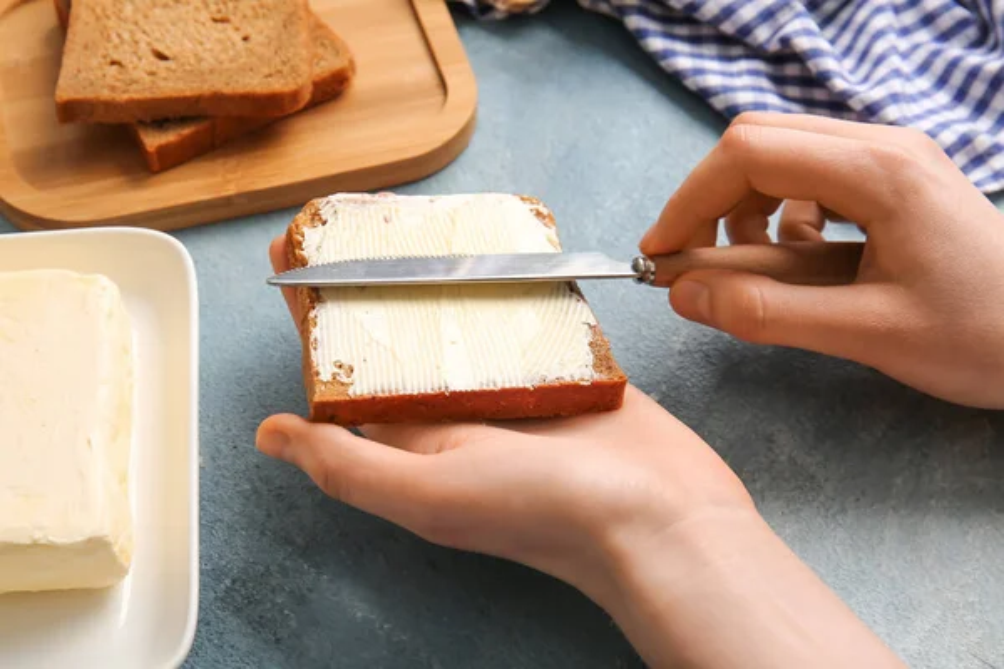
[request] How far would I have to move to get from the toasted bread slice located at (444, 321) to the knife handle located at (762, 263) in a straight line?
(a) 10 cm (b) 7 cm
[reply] a
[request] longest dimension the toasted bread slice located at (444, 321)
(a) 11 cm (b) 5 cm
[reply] a
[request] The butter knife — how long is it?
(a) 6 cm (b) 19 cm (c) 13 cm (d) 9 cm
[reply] b
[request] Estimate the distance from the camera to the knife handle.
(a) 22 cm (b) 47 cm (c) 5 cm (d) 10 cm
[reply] b
